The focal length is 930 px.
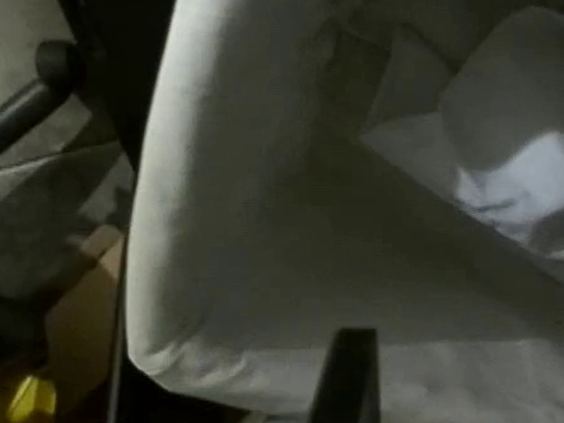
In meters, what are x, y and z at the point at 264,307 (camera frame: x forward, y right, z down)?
(0.343, -0.006, 0.035)

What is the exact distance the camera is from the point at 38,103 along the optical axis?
129.8cm

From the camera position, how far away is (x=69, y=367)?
118.5 centimetres

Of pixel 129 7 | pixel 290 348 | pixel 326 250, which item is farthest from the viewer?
pixel 129 7

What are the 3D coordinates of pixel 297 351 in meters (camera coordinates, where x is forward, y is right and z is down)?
(0.333, 0.006, 0.049)

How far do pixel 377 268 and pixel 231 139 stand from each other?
0.11 meters

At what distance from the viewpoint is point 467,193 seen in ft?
1.04

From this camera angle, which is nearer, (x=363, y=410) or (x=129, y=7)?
(x=363, y=410)

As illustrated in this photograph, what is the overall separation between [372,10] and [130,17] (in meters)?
0.14

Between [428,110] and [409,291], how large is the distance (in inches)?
3.17

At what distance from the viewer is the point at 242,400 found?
326mm

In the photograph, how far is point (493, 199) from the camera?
1.038 feet

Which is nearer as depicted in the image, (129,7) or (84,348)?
(129,7)

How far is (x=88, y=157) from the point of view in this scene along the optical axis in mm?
1397

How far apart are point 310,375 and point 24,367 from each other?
3.056 ft

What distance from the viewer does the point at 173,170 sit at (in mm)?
278

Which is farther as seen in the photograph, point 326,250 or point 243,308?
point 326,250

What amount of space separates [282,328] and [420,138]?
0.276 feet

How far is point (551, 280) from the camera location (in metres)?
0.40

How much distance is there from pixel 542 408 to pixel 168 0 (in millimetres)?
243

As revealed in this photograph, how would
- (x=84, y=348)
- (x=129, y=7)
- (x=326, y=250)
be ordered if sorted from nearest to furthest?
1. (x=326, y=250)
2. (x=129, y=7)
3. (x=84, y=348)

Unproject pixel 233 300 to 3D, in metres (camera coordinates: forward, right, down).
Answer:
(0.336, -0.016, 0.031)

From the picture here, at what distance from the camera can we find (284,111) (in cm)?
33.4
